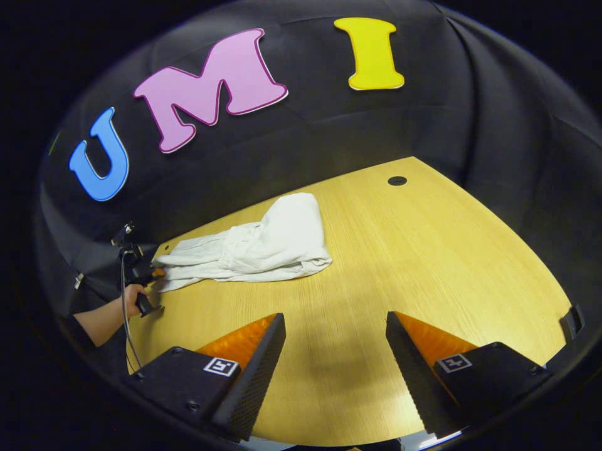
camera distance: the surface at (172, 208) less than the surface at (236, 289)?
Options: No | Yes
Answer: No
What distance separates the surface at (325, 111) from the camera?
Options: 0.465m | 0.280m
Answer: 0.465m
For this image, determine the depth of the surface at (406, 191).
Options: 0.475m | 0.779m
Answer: 0.475m
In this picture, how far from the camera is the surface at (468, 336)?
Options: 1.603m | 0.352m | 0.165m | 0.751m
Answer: 0.165m
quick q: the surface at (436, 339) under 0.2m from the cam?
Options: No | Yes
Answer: Yes
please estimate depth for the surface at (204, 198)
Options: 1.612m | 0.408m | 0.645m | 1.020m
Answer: 0.645m
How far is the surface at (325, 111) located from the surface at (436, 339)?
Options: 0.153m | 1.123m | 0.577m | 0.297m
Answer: 0.577m
